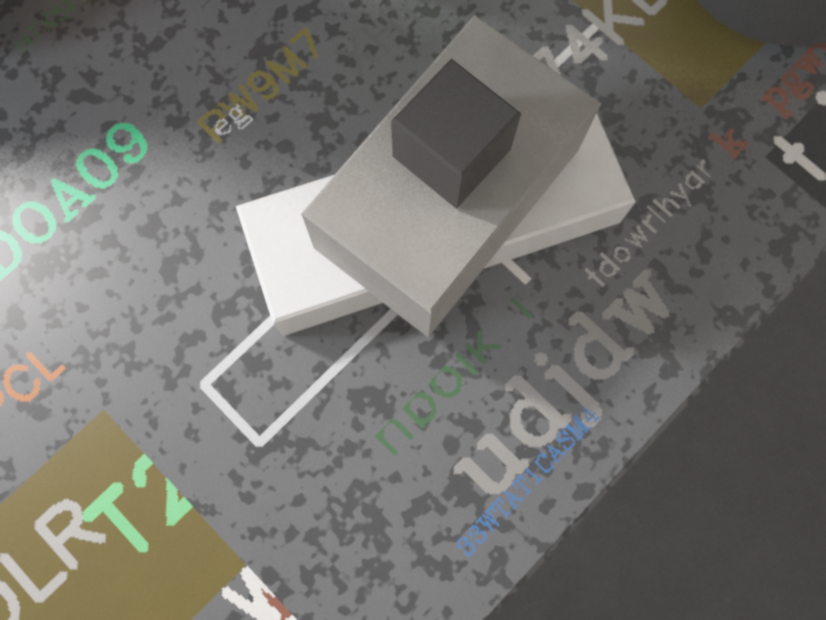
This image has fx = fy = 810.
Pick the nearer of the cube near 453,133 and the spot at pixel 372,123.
the cube near 453,133
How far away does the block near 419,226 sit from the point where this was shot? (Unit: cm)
22.5 centimetres
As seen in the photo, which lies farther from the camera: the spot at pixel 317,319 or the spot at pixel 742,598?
the spot at pixel 742,598
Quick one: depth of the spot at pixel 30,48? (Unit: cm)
29.8 centimetres
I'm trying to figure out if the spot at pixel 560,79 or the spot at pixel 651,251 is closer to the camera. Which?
the spot at pixel 560,79
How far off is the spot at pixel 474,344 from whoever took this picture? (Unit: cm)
27.4 centimetres
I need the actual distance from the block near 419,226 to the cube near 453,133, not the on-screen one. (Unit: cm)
3.0 centimetres
